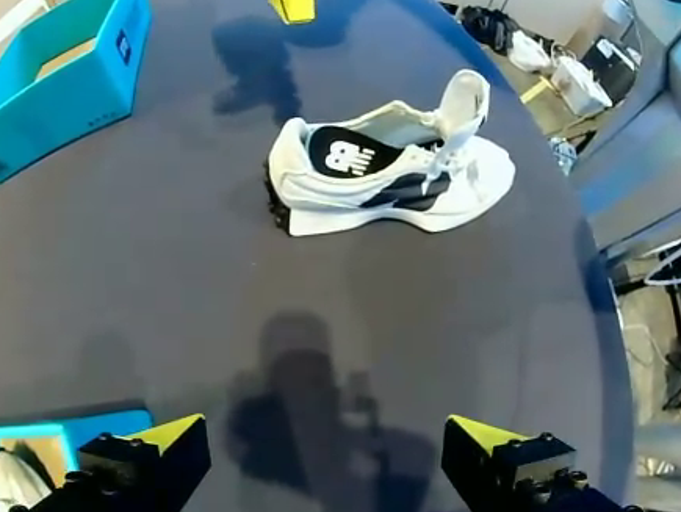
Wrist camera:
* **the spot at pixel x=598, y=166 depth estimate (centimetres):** 62.2
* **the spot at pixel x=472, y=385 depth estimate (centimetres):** 31.8
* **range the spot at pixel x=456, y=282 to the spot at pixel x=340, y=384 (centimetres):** 16.9
